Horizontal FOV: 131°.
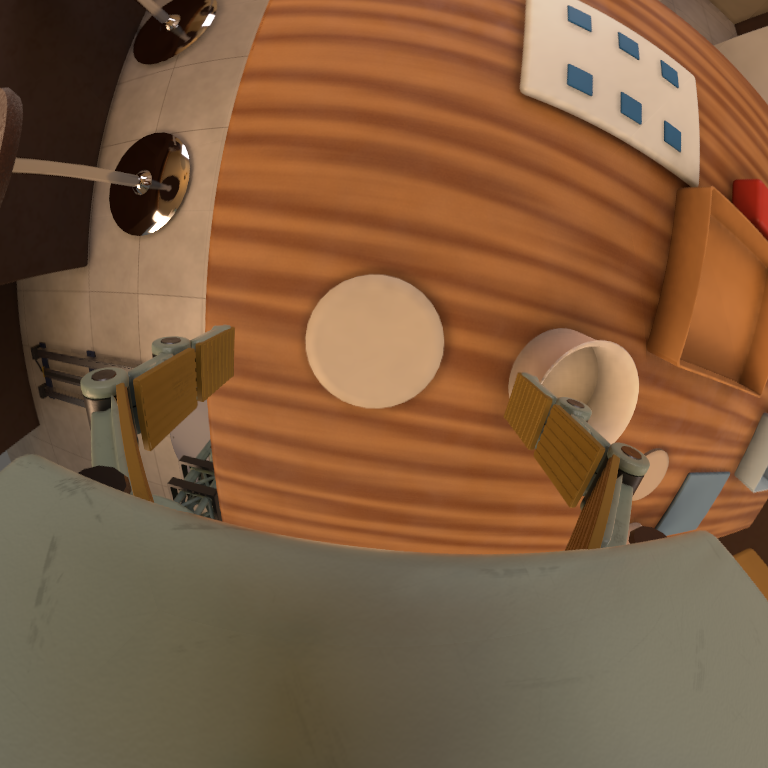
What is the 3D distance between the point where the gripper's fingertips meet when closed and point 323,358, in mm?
76

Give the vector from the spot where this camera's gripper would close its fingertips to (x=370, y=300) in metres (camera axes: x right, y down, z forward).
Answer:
(-0.005, -0.056, 0.045)

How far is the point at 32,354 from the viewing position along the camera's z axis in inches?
41.51

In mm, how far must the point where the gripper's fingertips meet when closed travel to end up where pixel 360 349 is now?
64

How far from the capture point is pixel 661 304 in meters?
0.244

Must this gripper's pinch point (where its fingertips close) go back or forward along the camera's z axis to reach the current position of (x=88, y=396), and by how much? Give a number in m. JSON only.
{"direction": "back", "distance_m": 0.112}

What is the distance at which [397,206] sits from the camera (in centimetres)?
22.6

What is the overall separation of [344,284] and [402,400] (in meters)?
0.105

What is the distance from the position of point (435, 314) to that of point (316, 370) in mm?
104

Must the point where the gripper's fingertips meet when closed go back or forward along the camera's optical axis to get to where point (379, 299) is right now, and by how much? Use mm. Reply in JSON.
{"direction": "forward", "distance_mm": 45}

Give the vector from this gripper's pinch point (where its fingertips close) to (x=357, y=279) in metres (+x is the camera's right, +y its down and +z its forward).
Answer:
(-0.014, -0.071, 0.040)

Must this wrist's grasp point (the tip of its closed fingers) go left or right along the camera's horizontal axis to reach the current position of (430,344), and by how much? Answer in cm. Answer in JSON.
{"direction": "right", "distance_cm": 4.2}

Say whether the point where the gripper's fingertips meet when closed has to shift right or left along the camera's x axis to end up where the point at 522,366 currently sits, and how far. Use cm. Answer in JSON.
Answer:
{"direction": "right", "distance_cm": 11.8}

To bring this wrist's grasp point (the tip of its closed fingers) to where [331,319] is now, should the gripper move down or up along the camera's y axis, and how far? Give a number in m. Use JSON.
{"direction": "up", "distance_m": 0.042}

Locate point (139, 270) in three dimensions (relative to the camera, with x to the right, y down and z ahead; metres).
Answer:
(-0.958, -0.445, 1.015)

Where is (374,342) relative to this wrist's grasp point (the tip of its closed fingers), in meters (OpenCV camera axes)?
(-0.002, -0.025, 0.058)

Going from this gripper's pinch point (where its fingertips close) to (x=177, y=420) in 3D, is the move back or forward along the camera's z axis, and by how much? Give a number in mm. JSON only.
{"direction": "back", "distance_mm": 67}

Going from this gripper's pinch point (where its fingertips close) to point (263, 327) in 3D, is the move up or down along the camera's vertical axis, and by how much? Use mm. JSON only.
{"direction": "up", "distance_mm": 39}

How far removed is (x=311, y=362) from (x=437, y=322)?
104 millimetres

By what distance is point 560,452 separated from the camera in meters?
0.143
